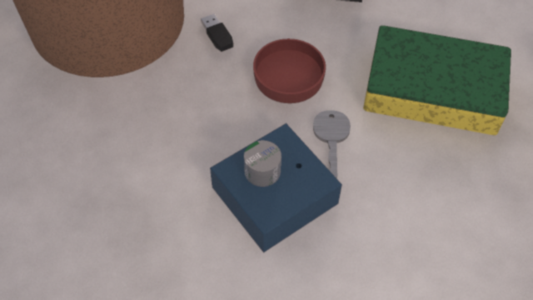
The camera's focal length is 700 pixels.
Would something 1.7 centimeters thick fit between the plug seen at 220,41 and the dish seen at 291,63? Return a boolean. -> true
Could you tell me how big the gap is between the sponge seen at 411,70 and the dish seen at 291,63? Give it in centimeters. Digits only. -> 3.1
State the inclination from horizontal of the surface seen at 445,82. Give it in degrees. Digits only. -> 0
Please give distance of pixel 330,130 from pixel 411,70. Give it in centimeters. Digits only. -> 7.0
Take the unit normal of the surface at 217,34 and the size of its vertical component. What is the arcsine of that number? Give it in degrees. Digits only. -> 89
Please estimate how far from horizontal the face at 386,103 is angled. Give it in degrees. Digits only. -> 89
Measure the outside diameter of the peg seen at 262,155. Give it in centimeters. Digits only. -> 2.3
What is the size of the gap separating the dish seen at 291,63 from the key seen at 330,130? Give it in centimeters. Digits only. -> 1.6
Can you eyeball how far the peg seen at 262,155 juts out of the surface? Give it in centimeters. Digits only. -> 1.8
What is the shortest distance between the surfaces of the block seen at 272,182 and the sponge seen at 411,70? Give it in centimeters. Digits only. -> 6.3
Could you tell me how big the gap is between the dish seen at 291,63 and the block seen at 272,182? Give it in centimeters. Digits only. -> 3.4
